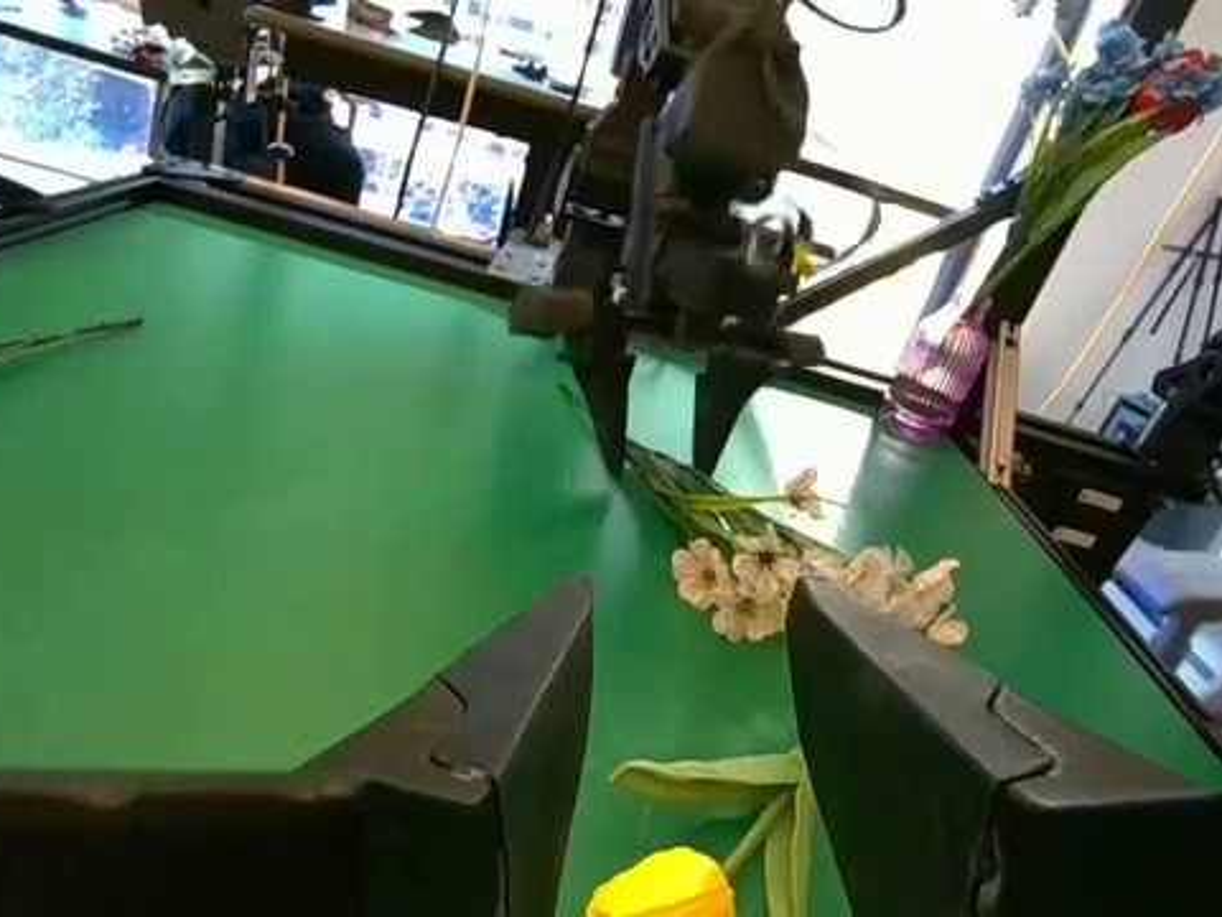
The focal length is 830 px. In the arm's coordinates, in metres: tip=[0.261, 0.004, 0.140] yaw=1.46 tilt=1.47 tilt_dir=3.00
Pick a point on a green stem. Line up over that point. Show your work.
Green stem: at (757, 831)
Spot straight below the gripper: below the picture
Error right in the picture ≈ 0.085 m
Error up in the picture ≈ 0.111 m
Picture right, in the arm's axes = (cos(yaw), sin(yaw)) = (cos(1.46), sin(1.46)) = (0.111, 0.994)
Picture up, in the arm's axes = (-sin(yaw), cos(yaw)) = (-0.994, 0.111)
Move = error right * picture right + error up * picture up = 0.085 * (0.111, 0.994) + 0.111 * (-0.994, 0.111) = (-0.101, 0.097) m
Goal = tip + move = (0.261, 0.004) + (-0.101, 0.097) = (0.160, 0.101) m
Distance to move = sqrt((-0.101)^2 + 0.097^2) = 0.140 m
Already lined up (within 0.02 m)? 0.140 >= 0.02, so no
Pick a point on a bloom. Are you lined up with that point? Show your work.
Bloom: at (706, 587)
Spot straight below the gripper: below the picture
Error right in the picture ≈ 0.080 m
Error up in the picture ≈ 0.252 m
Picture right, in the arm's axes = (cos(yaw), sin(yaw)) = (cos(1.46), sin(1.46)) = (0.111, 0.994)
Picture up, in the arm's axes = (-sin(yaw), cos(yaw)) = (-0.994, 0.111)
Move = error right * picture right + error up * picture up = 0.080 * (0.111, 0.994) + 0.252 * (-0.994, 0.111) = (-0.242, 0.107) m
Goal = tip + move = (0.261, 0.004) + (-0.242, 0.107) = (0.019, 0.111) m
Distance to move = sqrt((-0.242)^2 + 0.107^2) = 0.265 m
Lined up (within 0.02 m)? 0.265 >= 0.02, so no
